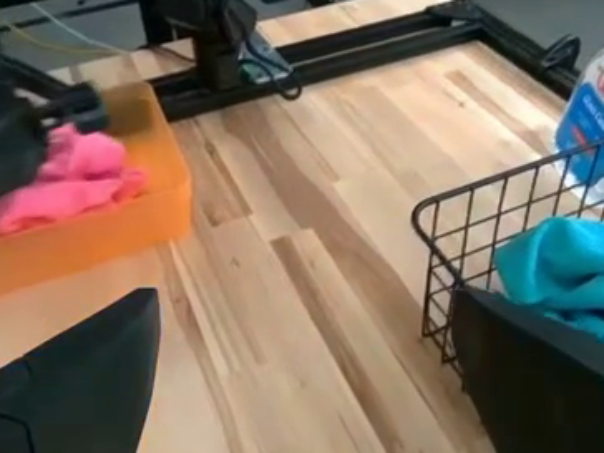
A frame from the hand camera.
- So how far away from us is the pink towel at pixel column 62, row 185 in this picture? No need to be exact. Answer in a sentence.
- The pink towel at pixel column 62, row 185 sits about 453 mm away.
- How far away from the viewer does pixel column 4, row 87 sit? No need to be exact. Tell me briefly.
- Approximately 345 mm.
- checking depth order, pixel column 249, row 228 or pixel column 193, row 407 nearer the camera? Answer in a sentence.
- Pretty sure it's pixel column 193, row 407.
